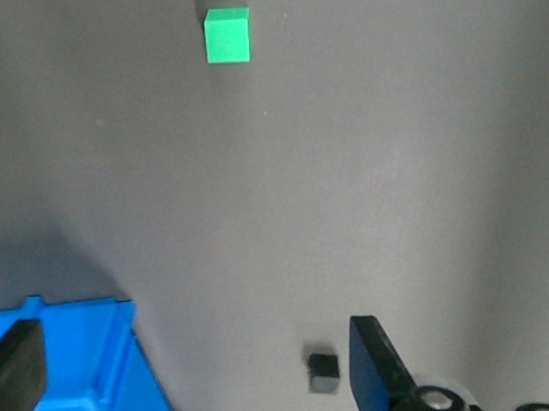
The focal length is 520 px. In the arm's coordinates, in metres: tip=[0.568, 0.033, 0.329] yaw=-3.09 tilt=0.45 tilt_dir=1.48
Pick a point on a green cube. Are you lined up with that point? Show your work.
Green cube: at (225, 24)
Going straight down, the gripper lands at: (242, 40)
Offset right in the image ~ -0.013 m
Offset up in the image ~ 0.014 m
Image right, in the arm's axes = (cos(yaw), sin(yaw)) = (cos(-3.09), sin(-3.09)) = (-0.999, -0.052)
Image up, in the arm's axes = (-sin(yaw), cos(yaw)) = (0.052, -0.999)
Move = offset right * image right + offset up * image up = -0.013 * (-0.999, -0.052) + 0.014 * (0.052, -0.999) = (0.014, -0.013) m
Target = tip + move = (0.568, 0.033) + (0.014, -0.013) = (0.582, 0.020) m
Length of the move = sqrt(0.014**2 + (-0.013)**2) = 0.019 m
Lined up (within 0.02 m)? 0.019 < 0.02, so yes
